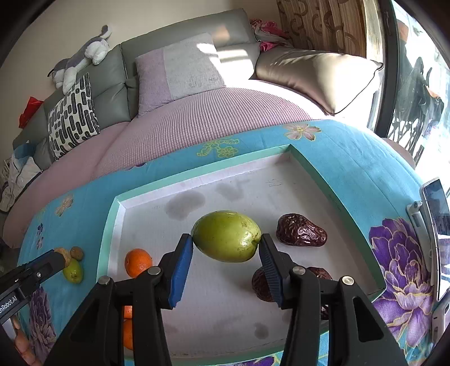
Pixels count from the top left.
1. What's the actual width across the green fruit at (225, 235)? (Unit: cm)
4.6 centimetres
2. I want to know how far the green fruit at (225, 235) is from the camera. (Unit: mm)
105 millimetres
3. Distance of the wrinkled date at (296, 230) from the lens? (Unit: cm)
14.9 centimetres
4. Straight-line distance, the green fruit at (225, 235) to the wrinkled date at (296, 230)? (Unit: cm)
8.0 centimetres
